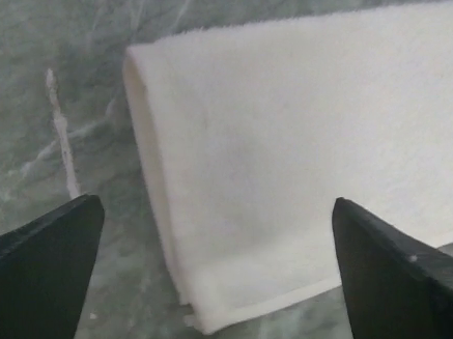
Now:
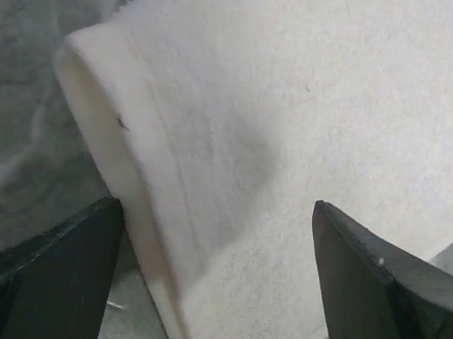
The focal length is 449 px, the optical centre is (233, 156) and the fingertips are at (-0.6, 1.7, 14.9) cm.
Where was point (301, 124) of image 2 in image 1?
[290, 132]
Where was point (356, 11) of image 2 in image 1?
[341, 62]
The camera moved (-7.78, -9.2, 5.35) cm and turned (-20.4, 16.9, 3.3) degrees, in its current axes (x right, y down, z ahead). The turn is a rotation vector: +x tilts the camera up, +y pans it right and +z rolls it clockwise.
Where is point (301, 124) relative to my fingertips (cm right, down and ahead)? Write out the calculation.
In image 1: (290, 132)
Lens distortion: small
Without the rotation = (290, 132) rotated by (20.4, -16.9, -3.3) degrees = (148, -40)
Disparity in y = -40 - 124 = -164 px
Pixels from centre = -40 - 156 = -196 px
Depth = (focal length * move down - pixels from centre * move ahead) / disparity = (449 * (-9.2) - (-196) * 5.35) / (-164) = (-4130.8 - (-1048.6)) / (-164) = -3082.2 / (-164) = 18.8 cm
Right of the camera = (x - centre x) * depth / focal length = (301 - 233) * 18.8 / 449 = 2.8 cm
Down from the camera = (y - centre y) * depth / focal length = (124 - 156) * 18.8 / 449 = -1.3 cm
Offset = (right, down, depth) - fingertips = (2.8, -1.3, 18.8) - (-0.6, 1.7, 14.9) = (3.4, -3.0, 3.9) cm
Between the fingers? no
